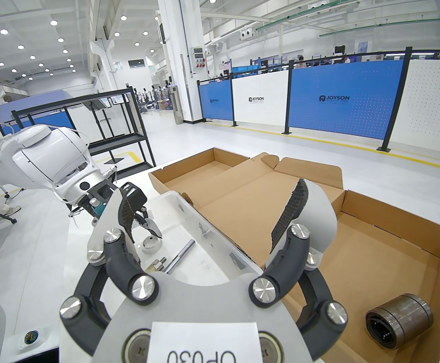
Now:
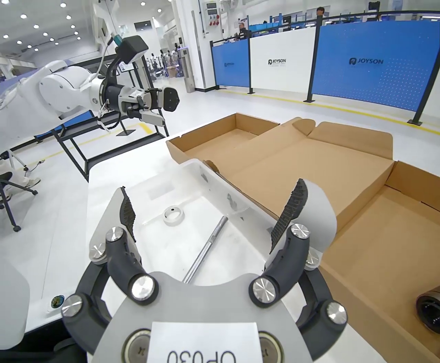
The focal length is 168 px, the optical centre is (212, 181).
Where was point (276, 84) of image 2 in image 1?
[257, 117]
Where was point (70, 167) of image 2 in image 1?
[52, 195]
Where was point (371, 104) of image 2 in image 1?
[341, 135]
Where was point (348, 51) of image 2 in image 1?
[318, 90]
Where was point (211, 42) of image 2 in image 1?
[198, 81]
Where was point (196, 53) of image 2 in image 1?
[184, 90]
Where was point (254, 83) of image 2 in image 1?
[237, 117]
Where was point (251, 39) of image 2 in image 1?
[233, 80]
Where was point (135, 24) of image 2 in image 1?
[129, 61]
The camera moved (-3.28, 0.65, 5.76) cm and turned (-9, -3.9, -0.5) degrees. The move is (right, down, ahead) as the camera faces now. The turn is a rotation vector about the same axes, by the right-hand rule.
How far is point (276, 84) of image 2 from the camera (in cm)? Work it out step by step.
Match in image 1: (257, 117)
Lens distortion: too large to triangulate
Depth by eye: about 314.6 cm
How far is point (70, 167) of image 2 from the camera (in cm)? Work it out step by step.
Match in image 1: (52, 195)
Lens distortion: small
Corrected for the turn = (52, 195) rotated by (9, 3.9, 0.5) degrees = (73, 167)
Parallax in x = 73 - 70 = 3 px, too small to triangulate
Depth by eye: about 244.7 cm
